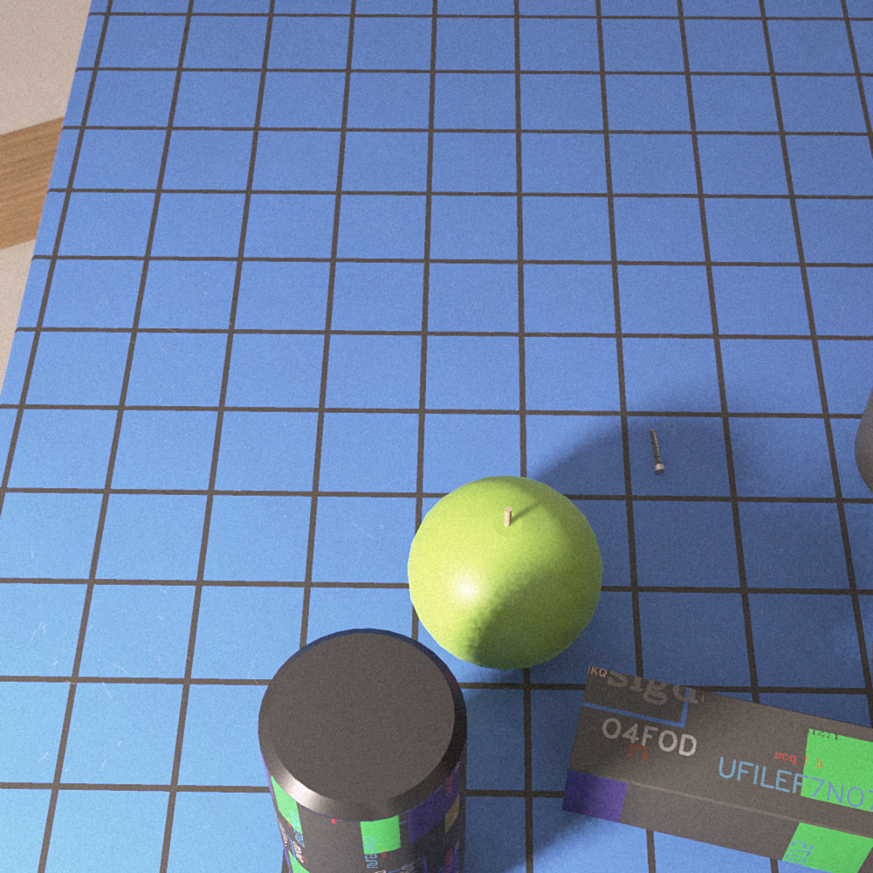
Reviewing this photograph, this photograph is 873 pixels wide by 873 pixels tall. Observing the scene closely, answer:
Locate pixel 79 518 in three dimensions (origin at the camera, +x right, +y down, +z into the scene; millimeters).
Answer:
(-155, 36, 674)

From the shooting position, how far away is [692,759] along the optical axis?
1.852 ft

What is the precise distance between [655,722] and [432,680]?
11.8cm

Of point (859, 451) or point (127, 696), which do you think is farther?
point (859, 451)

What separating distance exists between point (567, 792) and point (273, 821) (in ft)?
0.37

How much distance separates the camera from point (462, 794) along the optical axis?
51.2cm

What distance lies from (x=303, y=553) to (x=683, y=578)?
16.2 centimetres

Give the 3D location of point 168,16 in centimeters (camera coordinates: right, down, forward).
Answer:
(-15.0, -23.5, 86.8)

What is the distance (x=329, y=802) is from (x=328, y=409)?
0.27 metres

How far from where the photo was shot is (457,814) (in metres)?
0.52

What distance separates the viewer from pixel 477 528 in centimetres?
58.7

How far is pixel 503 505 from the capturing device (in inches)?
23.34

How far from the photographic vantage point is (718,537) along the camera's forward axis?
0.67 meters

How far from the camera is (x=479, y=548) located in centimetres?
58.3

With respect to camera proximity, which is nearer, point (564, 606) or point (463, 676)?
point (564, 606)

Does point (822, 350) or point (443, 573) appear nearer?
point (443, 573)

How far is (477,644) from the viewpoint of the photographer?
58.9cm
